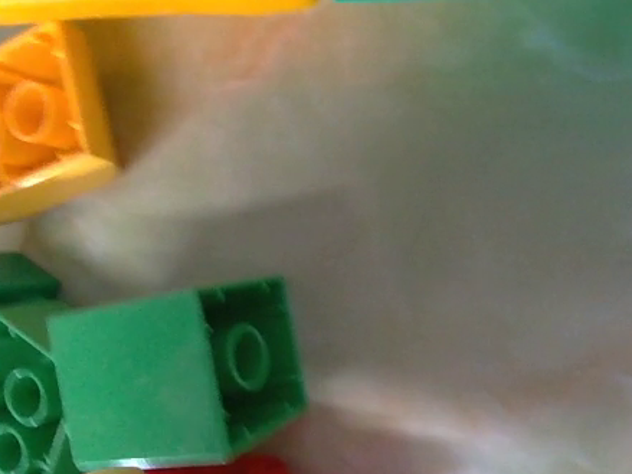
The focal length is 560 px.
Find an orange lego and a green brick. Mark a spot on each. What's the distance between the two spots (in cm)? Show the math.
Orange lego: at (12, 127), depth: about 12.7 cm
Green brick: at (184, 376), depth: about 10.2 cm
Offset across the image: about 7.2 cm
Depth offset = 12.7 - 10.2 = 2.5 cm
Total distance = sqrt(offset across the image^2 + depth offset^2) = sqrt(7.2^2 + 2.5^2) = 7.6 cm
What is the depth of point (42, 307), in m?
0.139
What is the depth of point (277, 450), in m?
0.133
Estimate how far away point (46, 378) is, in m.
0.130
